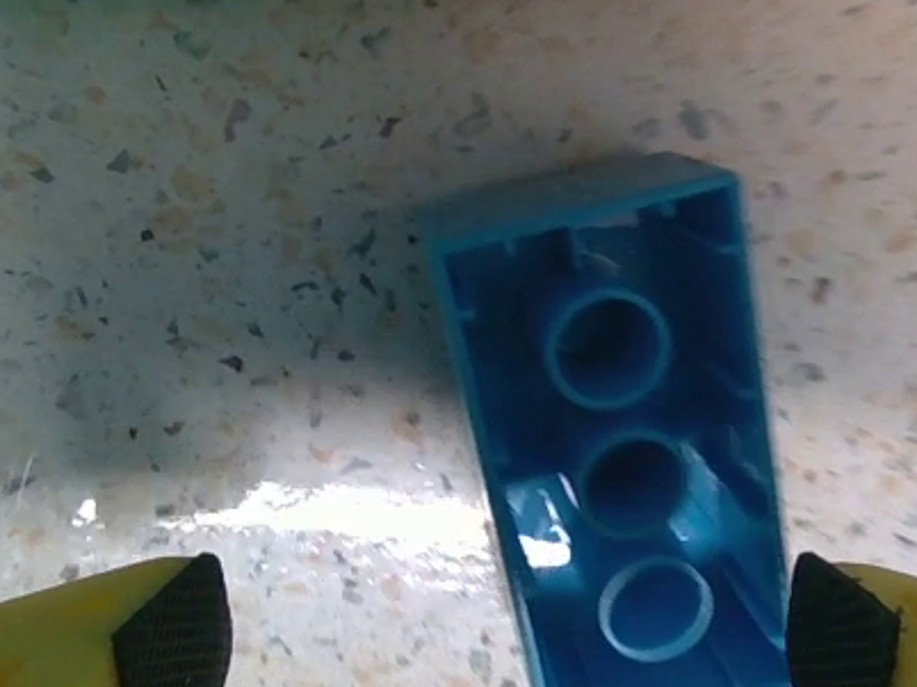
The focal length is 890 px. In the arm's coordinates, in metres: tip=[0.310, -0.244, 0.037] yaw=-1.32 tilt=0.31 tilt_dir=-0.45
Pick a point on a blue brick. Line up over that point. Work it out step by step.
Blue brick: pixel (607, 441)
Spot straight below the gripper: (471, 494)
Error right in the picture: about 0.014 m
Error up in the picture: about 0.013 m
Picture right, in the arm's axes = (cos(yaw), sin(yaw)) = (cos(-1.32), sin(-1.32)) = (0.248, -0.969)
Picture up, in the arm's axes = (-sin(yaw), cos(yaw)) = (0.969, 0.248)
Move = error right * picture right + error up * picture up = 0.014 * (0.248, -0.969) + 0.013 * (0.969, 0.248) = (0.016, -0.010) m
New position = tip + move = (0.310, -0.244) + (0.016, -0.010) = (0.326, -0.254) m
Length of the move = sqrt(0.016^2 + (-0.010)^2) = 0.019 m
Already lined up (within 0.02 m)? 0.019 < 0.02, so yes
